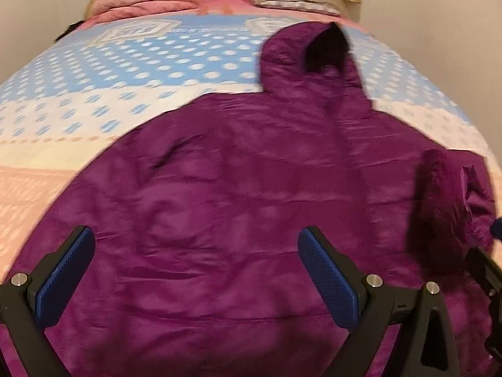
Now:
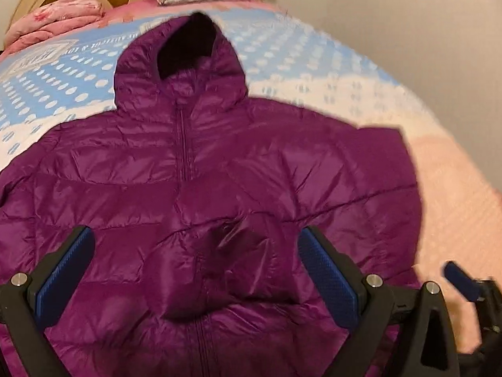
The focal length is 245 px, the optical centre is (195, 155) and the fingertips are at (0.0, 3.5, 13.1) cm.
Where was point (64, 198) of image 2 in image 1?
[243, 167]
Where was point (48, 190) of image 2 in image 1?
[224, 156]
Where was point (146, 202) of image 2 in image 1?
[325, 183]
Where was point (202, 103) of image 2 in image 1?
[345, 106]
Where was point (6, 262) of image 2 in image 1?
[178, 226]
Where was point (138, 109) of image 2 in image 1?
[291, 97]
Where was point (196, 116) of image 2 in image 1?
[343, 116]
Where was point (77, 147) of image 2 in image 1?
[245, 119]
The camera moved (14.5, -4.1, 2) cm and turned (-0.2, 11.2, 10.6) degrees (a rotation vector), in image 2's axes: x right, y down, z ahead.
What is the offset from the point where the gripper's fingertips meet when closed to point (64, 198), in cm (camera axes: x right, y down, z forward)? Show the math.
In image 1: (243, 167)
Lens distortion: too large to triangulate
Depth by eye ≈ 23.6 cm
Right of the camera ≈ -14.2 cm
Down from the camera ≈ 4.7 cm
From the fingertips = (right, down, depth) - fingertips = (-14.2, 4.7, 23.6) - (0.0, 3.5, 13.1) = (-14.2, 1.2, 10.5) cm
Between the fingers? no
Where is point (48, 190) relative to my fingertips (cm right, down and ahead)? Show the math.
In image 1: (224, 156)
Lens distortion: too large to triangulate
Depth by eye ≈ 23.3 cm
Right of the camera ≈ -16.2 cm
Down from the camera ≈ 3.9 cm
From the fingertips = (right, down, depth) - fingertips = (-16.2, 3.9, 23.3) - (0.0, 3.5, 13.1) = (-16.2, 0.4, 10.2) cm
Between the fingers? no
